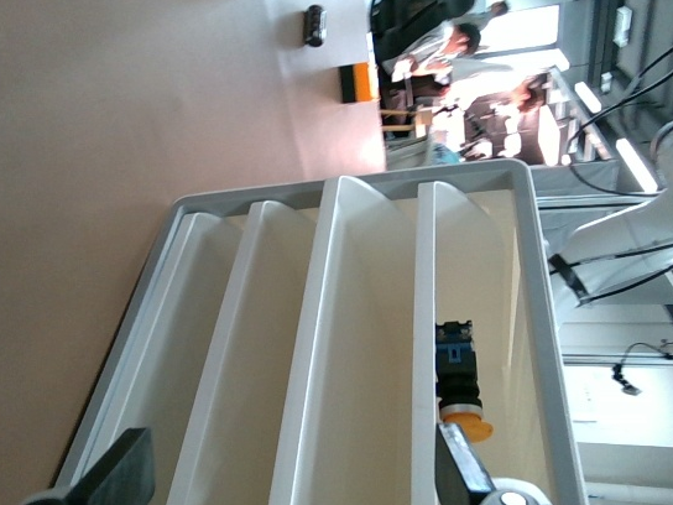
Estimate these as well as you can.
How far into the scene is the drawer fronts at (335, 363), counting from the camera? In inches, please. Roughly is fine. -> 13 inches.
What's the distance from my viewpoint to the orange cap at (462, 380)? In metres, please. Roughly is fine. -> 0.32 metres.
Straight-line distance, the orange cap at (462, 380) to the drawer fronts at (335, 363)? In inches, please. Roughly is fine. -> 3 inches.
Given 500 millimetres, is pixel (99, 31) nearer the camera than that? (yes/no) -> Yes.
